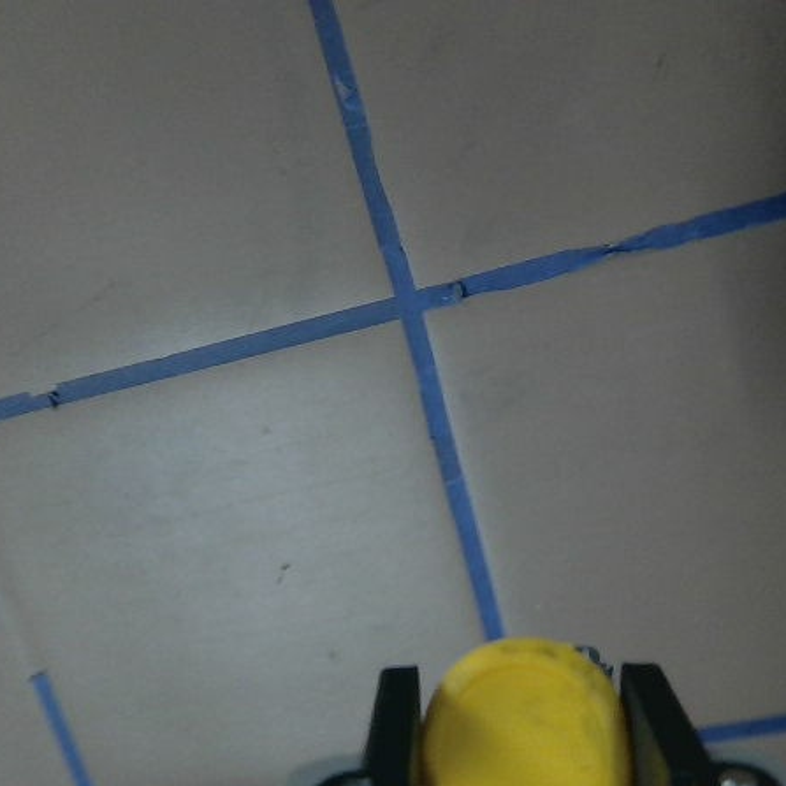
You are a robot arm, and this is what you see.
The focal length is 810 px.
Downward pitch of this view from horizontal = 72 degrees
